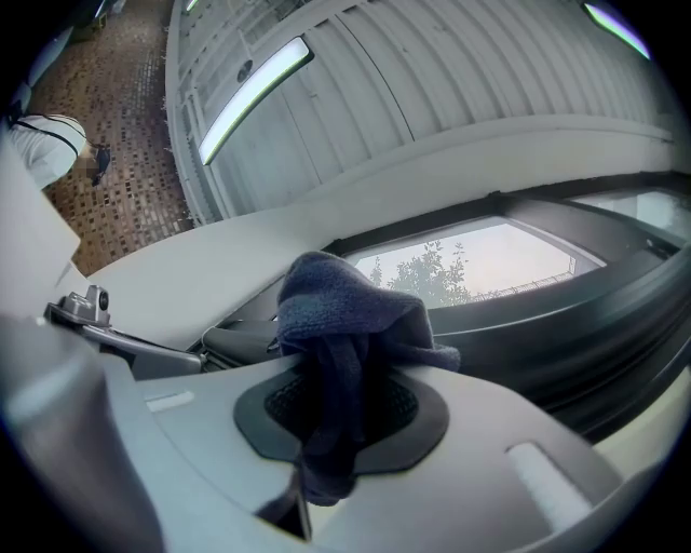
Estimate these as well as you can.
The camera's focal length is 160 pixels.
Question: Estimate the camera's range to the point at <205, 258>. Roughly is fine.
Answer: ~43 cm

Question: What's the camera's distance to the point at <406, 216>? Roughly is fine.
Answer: ~86 cm

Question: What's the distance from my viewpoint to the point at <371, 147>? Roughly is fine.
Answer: ~89 cm

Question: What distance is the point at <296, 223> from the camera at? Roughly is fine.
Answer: ~84 cm

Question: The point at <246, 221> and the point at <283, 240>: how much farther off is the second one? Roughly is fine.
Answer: ~15 cm

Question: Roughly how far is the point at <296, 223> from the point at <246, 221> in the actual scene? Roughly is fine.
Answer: ~29 cm

